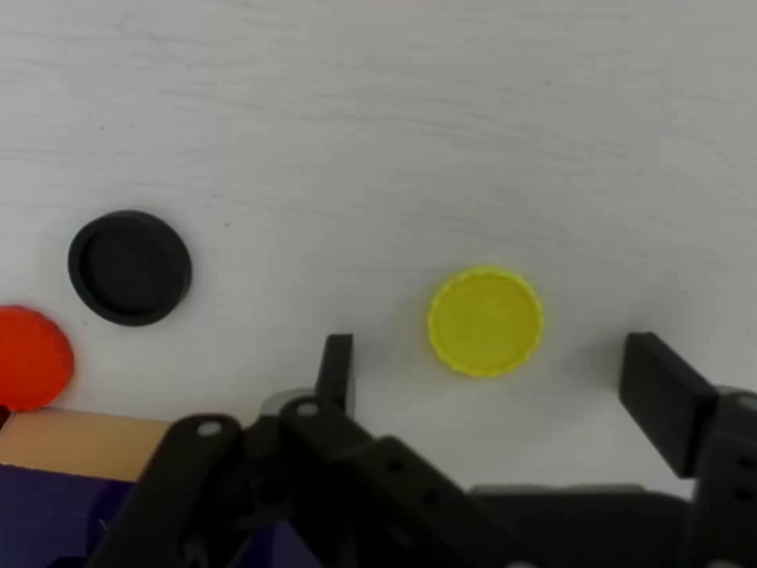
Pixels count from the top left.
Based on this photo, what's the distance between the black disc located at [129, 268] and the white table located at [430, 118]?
My estimate is 3.6 inches.
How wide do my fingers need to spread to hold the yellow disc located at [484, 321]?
I'd say 1.3 inches.
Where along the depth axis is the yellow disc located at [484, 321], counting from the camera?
Estimated at 6.3 inches.
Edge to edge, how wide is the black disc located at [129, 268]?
Just about 1.3 inches.
